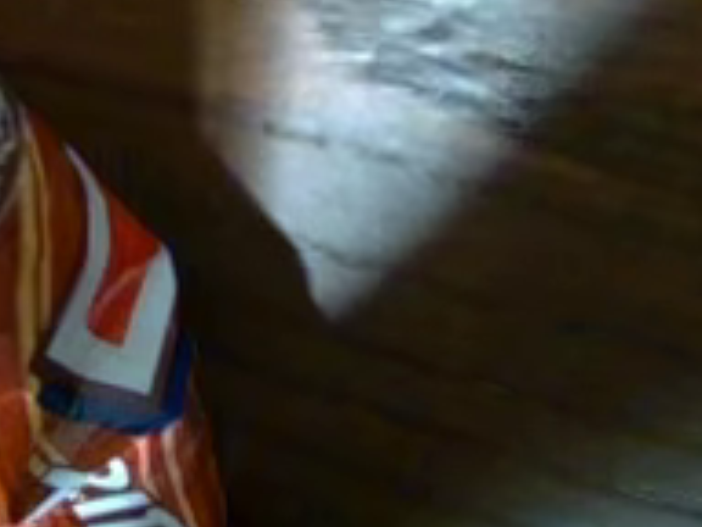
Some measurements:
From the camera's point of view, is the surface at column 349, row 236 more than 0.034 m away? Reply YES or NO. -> YES.
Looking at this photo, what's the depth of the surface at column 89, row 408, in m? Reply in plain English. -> 0.070 m.
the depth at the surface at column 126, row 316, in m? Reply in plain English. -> Its depth is about 0.072 m.
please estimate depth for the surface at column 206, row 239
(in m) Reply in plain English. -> It's about 0.079 m away.
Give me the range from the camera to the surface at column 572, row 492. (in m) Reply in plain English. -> The depth is 0.076 m.
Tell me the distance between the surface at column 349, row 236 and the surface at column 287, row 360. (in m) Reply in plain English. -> 0.012 m
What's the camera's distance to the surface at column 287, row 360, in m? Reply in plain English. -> 0.081 m or so.
